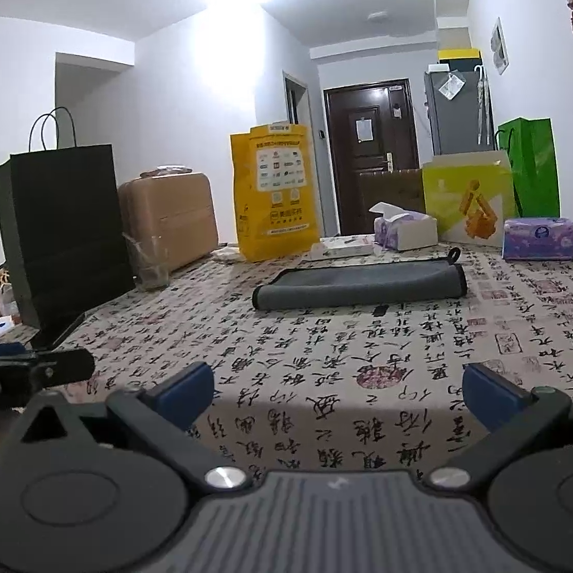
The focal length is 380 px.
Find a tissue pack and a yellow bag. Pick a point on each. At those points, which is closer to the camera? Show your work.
Tissue pack: pixel (528, 237), depth ≈ 58.6 cm
Yellow bag: pixel (274, 196), depth ≈ 81.6 cm
Comparison: 58.6 < 81.6
Answer: tissue pack
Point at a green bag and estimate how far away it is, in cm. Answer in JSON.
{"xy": [525, 140], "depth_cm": 69.5}
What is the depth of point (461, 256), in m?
0.692
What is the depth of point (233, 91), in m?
2.911
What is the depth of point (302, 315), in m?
0.484
